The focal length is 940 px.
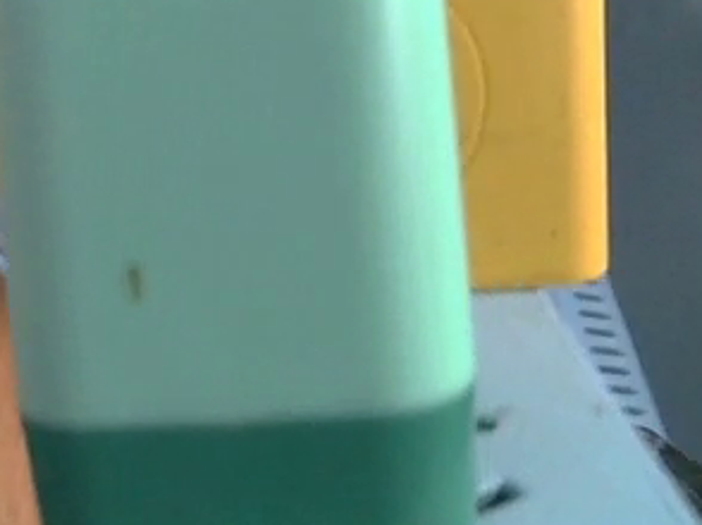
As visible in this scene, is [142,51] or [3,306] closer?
[142,51]

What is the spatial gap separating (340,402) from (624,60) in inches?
26.89

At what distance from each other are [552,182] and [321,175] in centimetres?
6.2

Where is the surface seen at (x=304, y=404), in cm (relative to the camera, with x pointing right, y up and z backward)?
(-0.3, -0.8, -5.4)

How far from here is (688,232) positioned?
589 mm

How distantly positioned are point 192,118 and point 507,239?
0.065 metres

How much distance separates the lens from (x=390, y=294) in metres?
0.054

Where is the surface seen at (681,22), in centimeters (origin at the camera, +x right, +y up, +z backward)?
(26.7, 19.5, -76.2)

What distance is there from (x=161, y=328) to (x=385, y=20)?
0.021 meters

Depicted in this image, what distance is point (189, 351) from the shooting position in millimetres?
54

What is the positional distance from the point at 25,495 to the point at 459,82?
28.2 cm

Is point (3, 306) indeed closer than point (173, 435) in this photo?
No

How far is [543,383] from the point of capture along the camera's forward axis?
90mm

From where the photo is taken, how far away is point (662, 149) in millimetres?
634

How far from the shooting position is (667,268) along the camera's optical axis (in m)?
0.559

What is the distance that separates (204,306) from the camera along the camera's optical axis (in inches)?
2.09

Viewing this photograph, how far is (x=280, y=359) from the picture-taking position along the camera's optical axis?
0.054 meters

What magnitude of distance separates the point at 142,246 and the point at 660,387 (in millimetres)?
480

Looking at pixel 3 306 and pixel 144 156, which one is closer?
pixel 144 156

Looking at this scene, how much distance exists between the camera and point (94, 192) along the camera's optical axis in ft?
0.171

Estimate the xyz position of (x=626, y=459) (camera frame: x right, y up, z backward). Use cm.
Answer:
(2.1, -1.5, -7.6)
